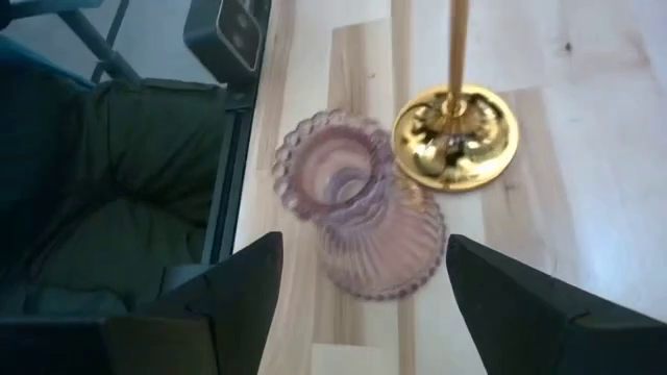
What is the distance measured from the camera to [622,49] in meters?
0.183

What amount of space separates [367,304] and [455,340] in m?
0.044

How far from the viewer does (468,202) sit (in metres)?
0.176

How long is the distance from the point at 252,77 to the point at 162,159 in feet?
0.660

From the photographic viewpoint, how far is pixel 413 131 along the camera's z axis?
0.619 ft

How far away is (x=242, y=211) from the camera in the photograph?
213 mm

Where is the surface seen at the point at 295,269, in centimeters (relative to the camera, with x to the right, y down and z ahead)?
(-2.2, 4.4, 18.9)

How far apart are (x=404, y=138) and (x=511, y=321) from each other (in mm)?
132

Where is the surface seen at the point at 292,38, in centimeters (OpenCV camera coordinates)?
(-3.2, -11.5, 25.8)

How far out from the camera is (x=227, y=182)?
8.84 inches

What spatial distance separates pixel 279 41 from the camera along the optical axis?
261mm

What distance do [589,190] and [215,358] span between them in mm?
179

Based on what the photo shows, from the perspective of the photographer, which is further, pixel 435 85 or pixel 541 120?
pixel 435 85

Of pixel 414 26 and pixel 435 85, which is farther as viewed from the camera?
pixel 414 26

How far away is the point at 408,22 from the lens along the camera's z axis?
231 mm

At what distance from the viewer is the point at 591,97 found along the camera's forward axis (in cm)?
17.8

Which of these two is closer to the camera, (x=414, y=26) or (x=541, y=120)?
(x=541, y=120)

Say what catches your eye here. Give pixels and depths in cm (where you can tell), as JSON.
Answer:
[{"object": "pink holder", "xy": [360, 213]}, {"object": "gold holder", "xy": [455, 136], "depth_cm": 18.0}]
